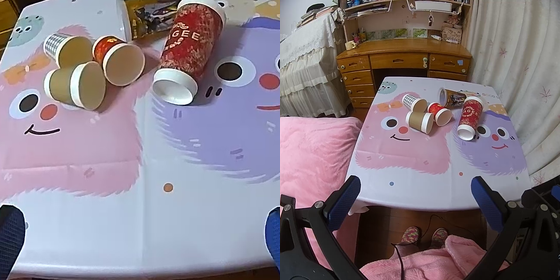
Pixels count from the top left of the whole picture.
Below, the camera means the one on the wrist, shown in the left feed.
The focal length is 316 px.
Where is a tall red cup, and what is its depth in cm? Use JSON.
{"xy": [185, 48], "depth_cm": 47.7}
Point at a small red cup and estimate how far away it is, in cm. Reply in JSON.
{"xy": [117, 59], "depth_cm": 52.3}
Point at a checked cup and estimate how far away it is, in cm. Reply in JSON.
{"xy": [65, 48], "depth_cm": 56.4}
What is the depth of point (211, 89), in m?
0.51
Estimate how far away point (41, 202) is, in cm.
46.0
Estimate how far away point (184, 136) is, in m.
0.47
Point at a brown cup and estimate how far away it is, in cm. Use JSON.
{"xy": [75, 84], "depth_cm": 49.5}
